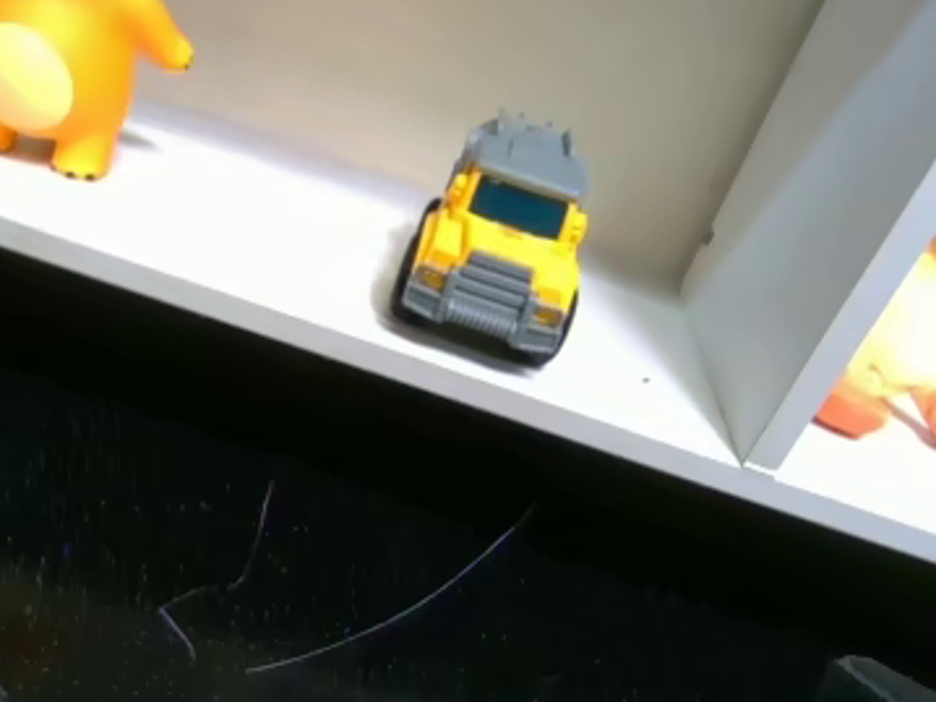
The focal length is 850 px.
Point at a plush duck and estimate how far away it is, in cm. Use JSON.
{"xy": [903, 361], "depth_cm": 35.2}
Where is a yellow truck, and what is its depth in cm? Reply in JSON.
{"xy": [491, 275], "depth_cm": 28.2}
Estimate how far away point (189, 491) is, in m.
0.351
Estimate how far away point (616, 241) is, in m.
0.454
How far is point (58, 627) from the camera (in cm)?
28.0
